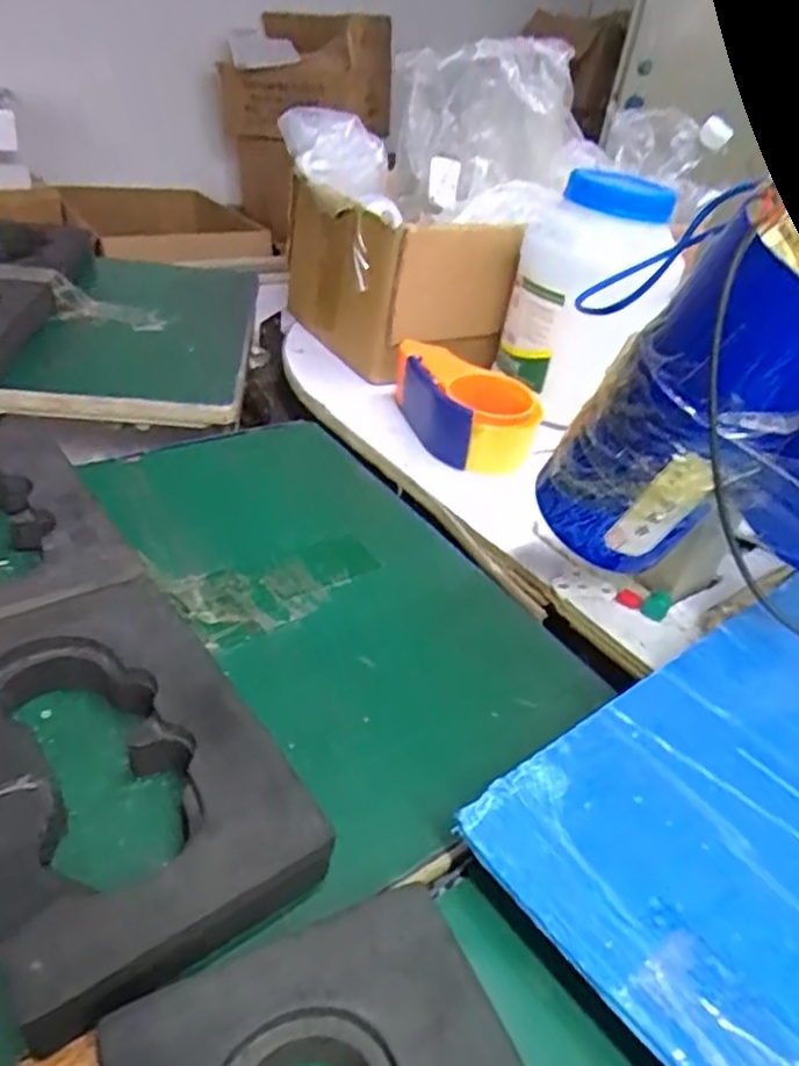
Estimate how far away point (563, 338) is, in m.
0.610
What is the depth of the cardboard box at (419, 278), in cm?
77.0
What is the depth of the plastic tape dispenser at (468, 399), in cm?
65.5
